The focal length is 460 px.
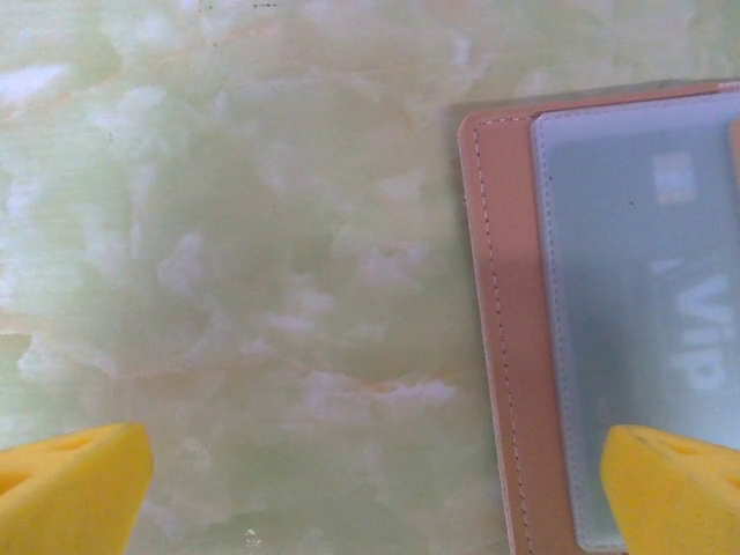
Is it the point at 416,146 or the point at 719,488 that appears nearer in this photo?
the point at 719,488

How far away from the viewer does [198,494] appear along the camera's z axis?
0.107 metres

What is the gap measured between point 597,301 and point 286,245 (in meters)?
0.071

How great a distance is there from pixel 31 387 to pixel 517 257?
0.119 meters

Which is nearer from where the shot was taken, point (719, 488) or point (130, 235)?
point (719, 488)

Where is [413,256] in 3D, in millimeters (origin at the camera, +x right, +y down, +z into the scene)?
(10, -5, 108)

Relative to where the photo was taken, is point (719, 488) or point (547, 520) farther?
point (547, 520)

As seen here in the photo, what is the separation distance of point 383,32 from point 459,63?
0.020 metres

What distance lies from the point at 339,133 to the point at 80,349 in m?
0.082

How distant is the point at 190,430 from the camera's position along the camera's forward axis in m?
0.108

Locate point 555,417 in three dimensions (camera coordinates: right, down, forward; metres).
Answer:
(0.042, 0.032, 0.101)

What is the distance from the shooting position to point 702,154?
0.317ft

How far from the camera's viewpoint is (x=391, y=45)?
0.110m

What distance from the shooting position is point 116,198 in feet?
0.361

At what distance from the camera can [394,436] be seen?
0.107 metres

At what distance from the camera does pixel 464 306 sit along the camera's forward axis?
0.352ft

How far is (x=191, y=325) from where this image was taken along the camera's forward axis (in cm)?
10.9
